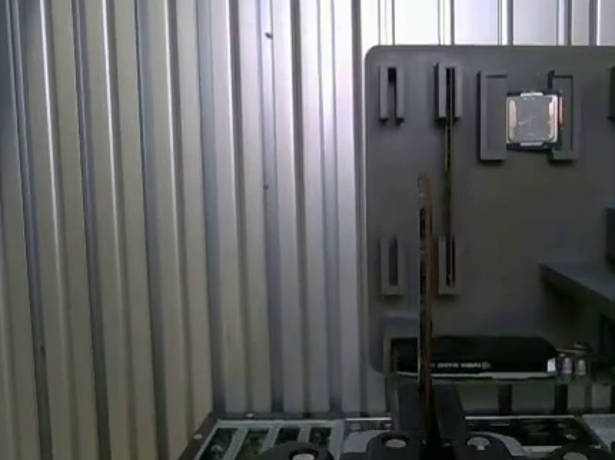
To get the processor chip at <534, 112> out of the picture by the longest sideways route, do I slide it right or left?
left
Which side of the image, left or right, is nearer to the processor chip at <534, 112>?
right
